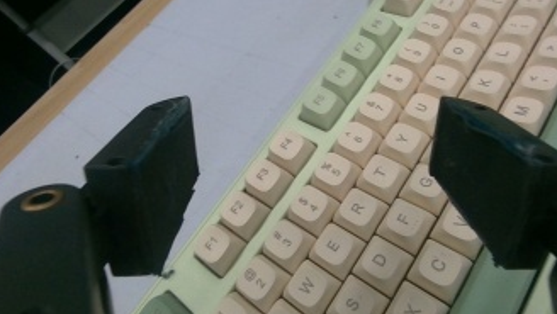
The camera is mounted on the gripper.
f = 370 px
Query: What distance separates the surface at <209, 50> from the camera, in inches? Reply in plain English.
Result: 12.3 inches, roughly.
Query: In the actual world, the surface at <549, 308> is how far from the keyboard at <445, 51>, in inches? Reply in plain English.
Result: approx 4.6 inches
Query: What's the distance from my viewpoint to the keyboard at <445, 51>, in inches? Reply in plain English.
Result: That's 6.9 inches.
Query: Quick check: how far is the surface at <296, 299> from the surface at <510, 26>, in inches? Reply in plain English.
Result: Somewhere around 6.4 inches.
Query: Is the surface at <354, 136> farther from the camera than the surface at <549, 308>, or is it the other way around? Reply in plain English.
Result: That's the surface at <354, 136>.
Query: The surface at <510, 26> or the surface at <296, 299>: which one is nearer the camera? Reply in plain English.
Result: The surface at <296, 299> is closer to the camera.
